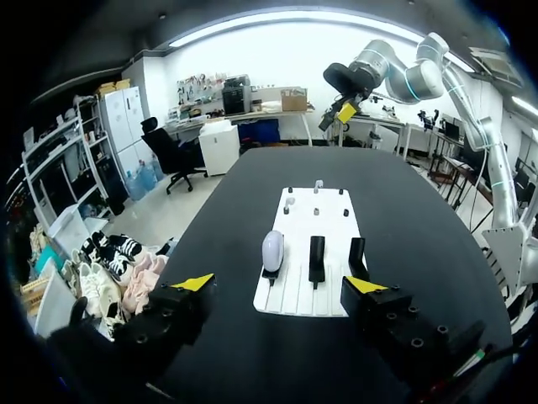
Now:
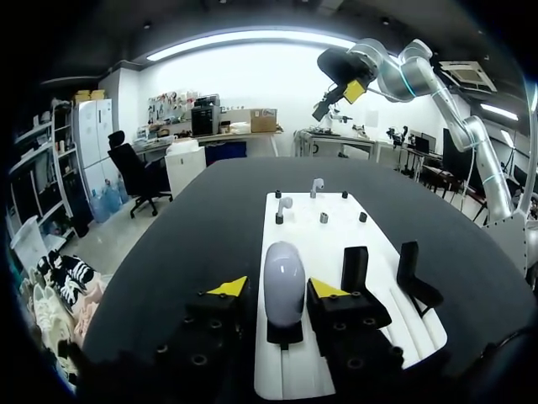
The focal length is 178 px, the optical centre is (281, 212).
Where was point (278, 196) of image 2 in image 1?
[290, 191]
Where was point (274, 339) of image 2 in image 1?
[264, 276]
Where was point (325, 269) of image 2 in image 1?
[306, 246]
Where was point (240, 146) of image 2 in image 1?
[273, 123]
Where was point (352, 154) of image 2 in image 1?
[383, 134]
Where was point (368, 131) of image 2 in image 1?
[398, 113]
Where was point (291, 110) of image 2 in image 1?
[323, 87]
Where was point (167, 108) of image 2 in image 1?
[197, 89]
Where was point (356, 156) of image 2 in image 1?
[385, 136]
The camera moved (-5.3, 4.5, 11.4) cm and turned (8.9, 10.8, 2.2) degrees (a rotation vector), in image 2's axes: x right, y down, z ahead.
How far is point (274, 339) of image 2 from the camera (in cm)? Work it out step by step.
In image 1: (264, 276)
Lens distortion: too large to triangulate
Depth by eye ≈ 8.3 cm
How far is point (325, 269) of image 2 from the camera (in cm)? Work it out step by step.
In image 1: (306, 246)
Lens distortion: small
With the camera's turn undone = (306, 246) rotated by (-8.9, -10.8, -2.2) degrees = (274, 275)
Disparity in x = 274 − 325 = -51 px
Pixels from centre = 274 − 281 = -7 px
Depth = (focal length × move right − pixels from centre × move ahead) ÷ disparity = (178 × (-5.3) − (-7) × 11.4) ÷ (-51) = (-943.4 − (-79.8)) ÷ (-51) = -863.6 ÷ (-51) = 16.9 cm
